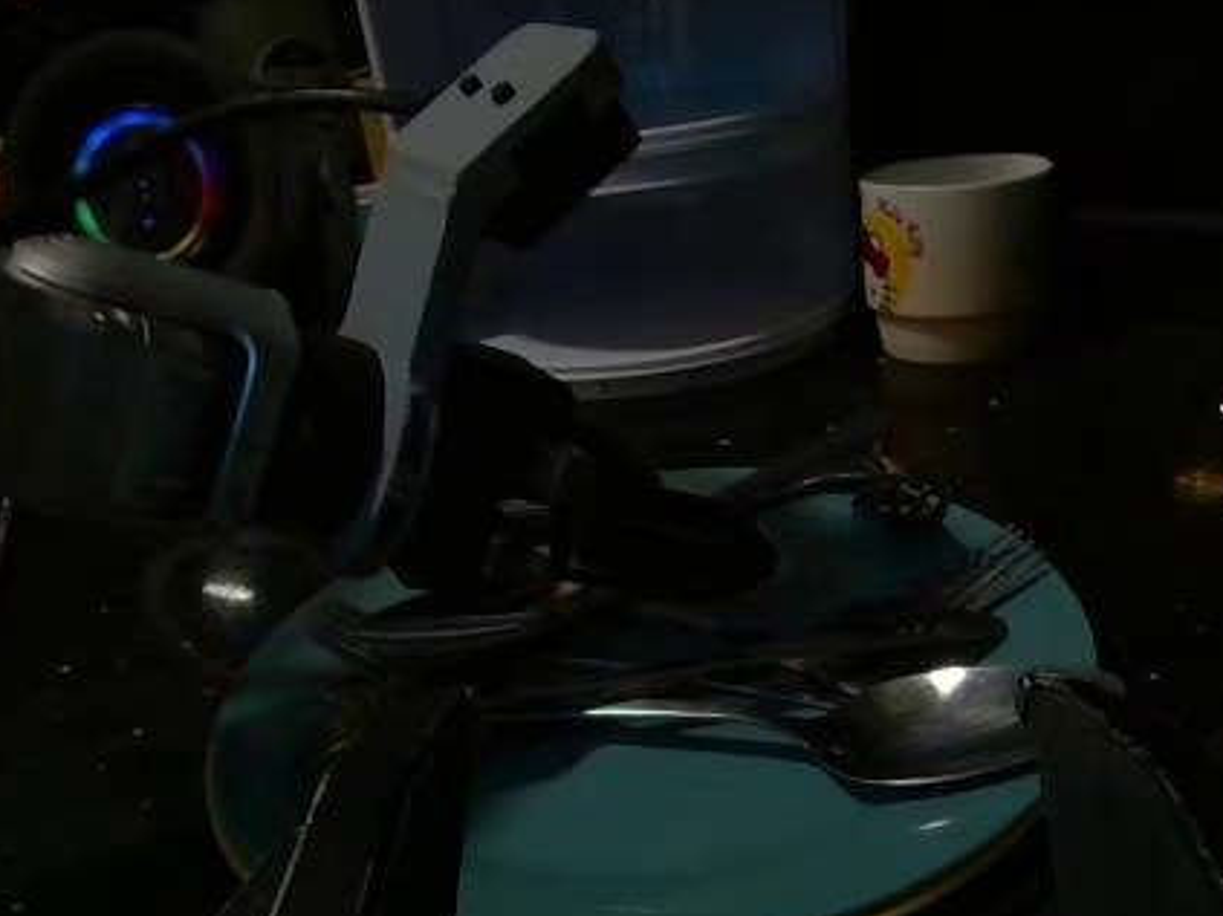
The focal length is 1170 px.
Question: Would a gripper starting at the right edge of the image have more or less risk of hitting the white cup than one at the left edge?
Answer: More

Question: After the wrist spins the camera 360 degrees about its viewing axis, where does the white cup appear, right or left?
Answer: Right

